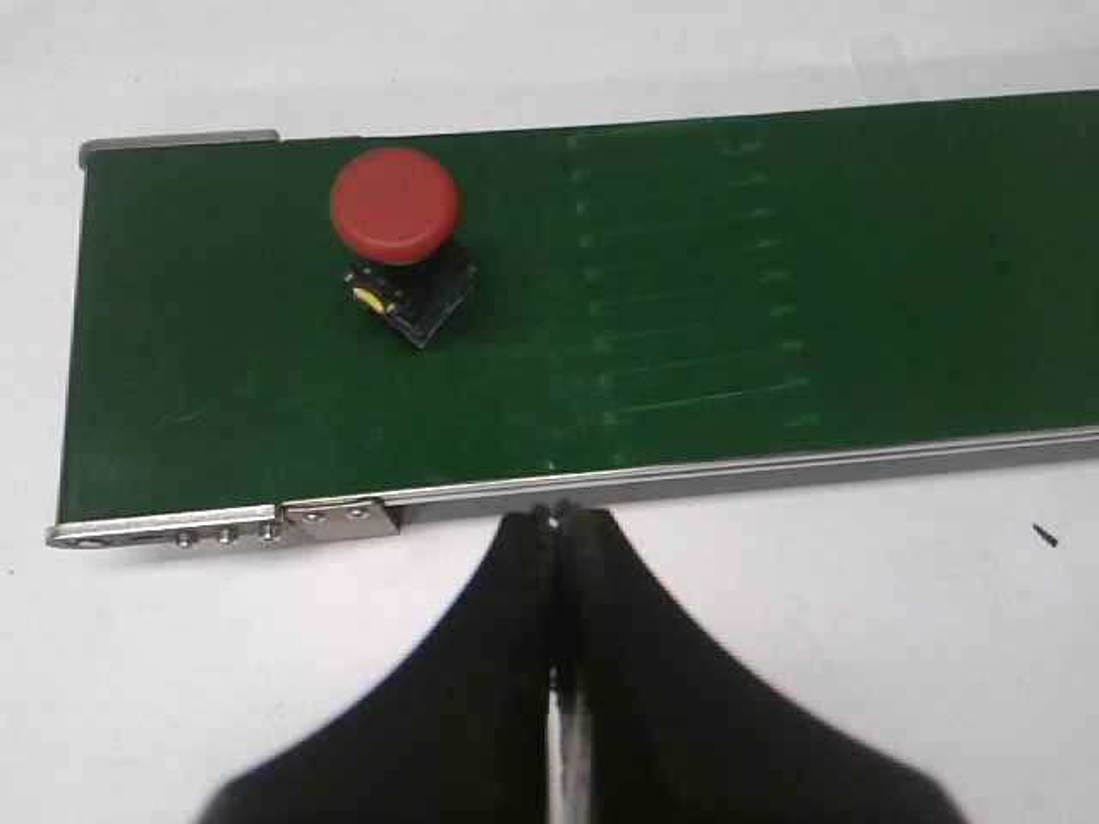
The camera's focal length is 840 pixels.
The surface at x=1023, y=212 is 6.9 centimetres above the work surface.
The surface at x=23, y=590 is 0.0 centimetres above the work surface.
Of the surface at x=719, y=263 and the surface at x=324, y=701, the surface at x=719, y=263 is higher.
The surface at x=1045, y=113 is 7.0 centimetres above the work surface.
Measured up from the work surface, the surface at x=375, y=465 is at 6.8 centimetres.
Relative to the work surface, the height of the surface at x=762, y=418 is 6.9 centimetres.
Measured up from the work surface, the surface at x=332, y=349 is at 6.8 centimetres.
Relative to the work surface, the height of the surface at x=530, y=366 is 6.8 centimetres.
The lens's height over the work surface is 36.9 centimetres.
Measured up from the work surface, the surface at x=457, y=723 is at 29.6 centimetres.
